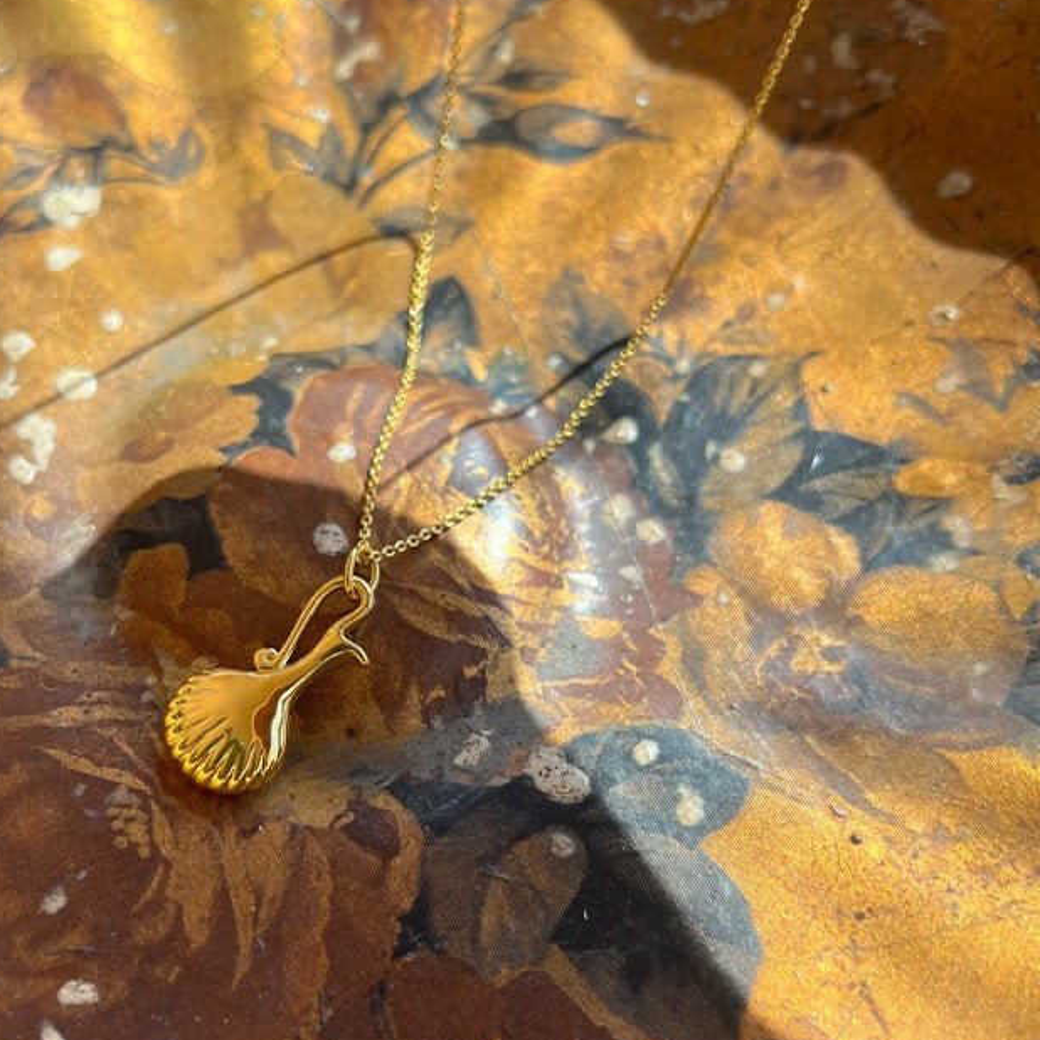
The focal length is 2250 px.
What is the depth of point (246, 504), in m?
0.218
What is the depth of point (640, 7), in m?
0.226
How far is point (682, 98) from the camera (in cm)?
22.7
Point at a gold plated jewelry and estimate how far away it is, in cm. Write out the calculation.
Pixel: (263, 697)
Opposite edges: (185, 773), (379, 566)
Size in the image = √((379 − 185)² + (773 − 566)²) = 284 px
True size ≈ 2.5 cm
Distance from the camera = focal length × true size ÷ size in the image = 2250 × 2.5 ÷ 284 = 19.8 cm
